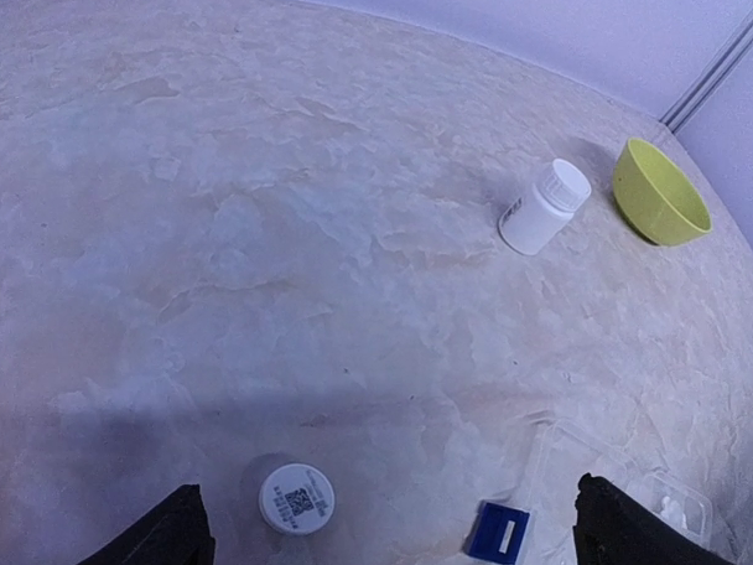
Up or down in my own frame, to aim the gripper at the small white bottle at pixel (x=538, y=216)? Move up.
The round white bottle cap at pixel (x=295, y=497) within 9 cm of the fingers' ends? Yes
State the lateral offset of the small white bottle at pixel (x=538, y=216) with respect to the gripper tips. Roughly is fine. Best guess: 9 cm right.
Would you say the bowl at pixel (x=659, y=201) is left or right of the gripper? Should be right.
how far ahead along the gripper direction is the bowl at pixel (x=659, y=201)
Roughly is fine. 24 cm along the approach axis.
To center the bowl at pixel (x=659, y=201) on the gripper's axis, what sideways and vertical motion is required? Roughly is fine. Go 22 cm right and 2 cm up.
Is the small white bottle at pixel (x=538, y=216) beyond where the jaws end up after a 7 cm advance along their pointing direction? Yes
